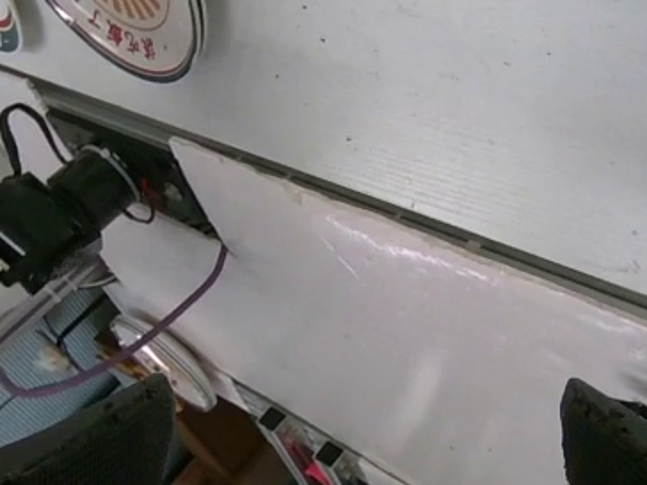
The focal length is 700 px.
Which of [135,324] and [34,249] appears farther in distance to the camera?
[135,324]

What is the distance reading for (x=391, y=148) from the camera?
0.397 meters

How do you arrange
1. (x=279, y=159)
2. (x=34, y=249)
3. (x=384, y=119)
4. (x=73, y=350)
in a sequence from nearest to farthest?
(x=384, y=119)
(x=279, y=159)
(x=34, y=249)
(x=73, y=350)

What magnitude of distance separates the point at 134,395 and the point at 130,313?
1.053 m

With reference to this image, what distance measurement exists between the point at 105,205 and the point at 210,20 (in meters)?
0.261

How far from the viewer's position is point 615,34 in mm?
258

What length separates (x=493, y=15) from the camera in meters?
0.290

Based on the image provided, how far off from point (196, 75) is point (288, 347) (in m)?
0.354

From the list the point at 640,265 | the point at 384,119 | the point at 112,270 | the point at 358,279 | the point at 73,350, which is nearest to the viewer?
the point at 640,265

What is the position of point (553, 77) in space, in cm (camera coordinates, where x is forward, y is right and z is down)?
(29.0, 9.6, -6.9)

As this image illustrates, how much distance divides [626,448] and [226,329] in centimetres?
78.2

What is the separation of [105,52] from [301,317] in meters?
0.285

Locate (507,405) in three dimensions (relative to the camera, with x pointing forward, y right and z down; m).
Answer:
(0.515, 0.141, 0.125)

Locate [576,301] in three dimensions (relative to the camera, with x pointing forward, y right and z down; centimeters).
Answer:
(36.9, 13.9, 3.2)

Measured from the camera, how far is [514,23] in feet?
0.938

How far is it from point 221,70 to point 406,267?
17.3 cm

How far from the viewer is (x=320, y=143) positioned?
44.2cm

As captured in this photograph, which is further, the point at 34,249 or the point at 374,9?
the point at 34,249

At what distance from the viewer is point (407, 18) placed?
0.324 m

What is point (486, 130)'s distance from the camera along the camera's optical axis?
1.107ft

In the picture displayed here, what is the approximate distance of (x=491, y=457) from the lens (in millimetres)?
609

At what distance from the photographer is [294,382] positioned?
84.5 cm
